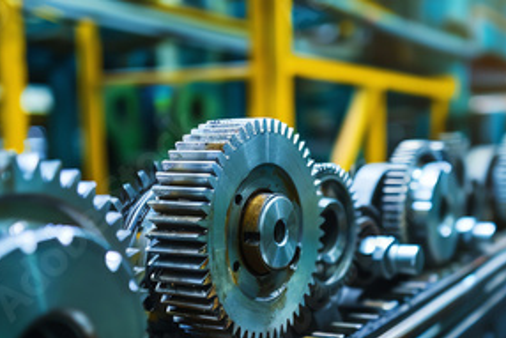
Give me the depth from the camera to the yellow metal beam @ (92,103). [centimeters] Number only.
279

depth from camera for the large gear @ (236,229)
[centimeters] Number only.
80

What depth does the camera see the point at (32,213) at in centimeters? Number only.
62

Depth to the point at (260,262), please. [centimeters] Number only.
81

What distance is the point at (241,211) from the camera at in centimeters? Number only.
80

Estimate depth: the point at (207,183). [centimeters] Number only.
75

